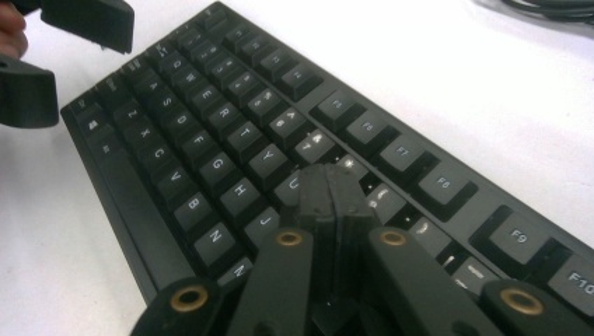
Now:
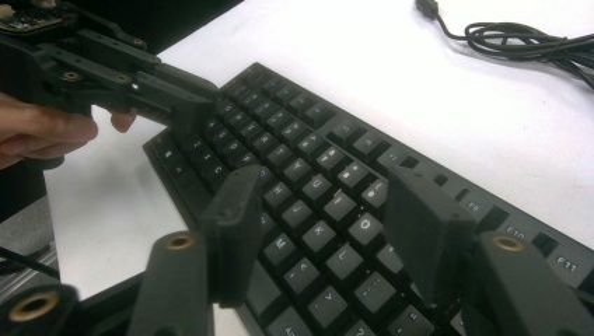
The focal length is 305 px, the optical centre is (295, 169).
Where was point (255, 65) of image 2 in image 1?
[216, 4]
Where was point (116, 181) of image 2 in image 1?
[27, 156]
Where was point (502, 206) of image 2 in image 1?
[558, 236]
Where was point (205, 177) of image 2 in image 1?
[142, 162]
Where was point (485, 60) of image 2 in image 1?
[515, 18]
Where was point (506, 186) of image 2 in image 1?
[545, 195]
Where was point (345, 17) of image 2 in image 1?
out of view
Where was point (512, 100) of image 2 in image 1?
[551, 74]
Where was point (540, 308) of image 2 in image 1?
on the gripper
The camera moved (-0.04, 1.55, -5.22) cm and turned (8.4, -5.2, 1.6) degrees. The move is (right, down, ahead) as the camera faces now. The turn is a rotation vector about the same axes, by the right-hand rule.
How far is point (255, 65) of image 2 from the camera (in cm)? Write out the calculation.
Match in image 1: (216, 4)
Lens distortion: small
With the camera's turn undone = (216, 4) rotated by (-8.4, 5.2, -1.6) degrees = (245, 62)
Shift in x = 245 - 255 = -10 px
Pixels from centre = 245 - 295 = -50 px
Depth = (focal length × move right - pixels from centre × move ahead) / shift = (305 × (-0.04) - (-50) × (-5.22)) / (-10) = (-12.2 - 261) / (-10) = -273.2 / (-10) = 27.3 cm
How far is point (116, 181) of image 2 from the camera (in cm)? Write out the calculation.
Match in image 1: (27, 156)
Lens distortion: small
With the camera's turn undone = (27, 156) rotated by (-8.4, 5.2, -1.6) degrees = (72, 207)
Shift in x = 72 - 116 = -44 px
Pixels from centre = 72 - 295 = -223 px
Depth = (focal length × move right - pixels from centre × move ahead) / shift = (305 × (-0.04) - (-223) × (-5.22)) / (-44) = (-12.2 - 1164.06) / (-44) = -1176.26 / (-44) = 26.7 cm
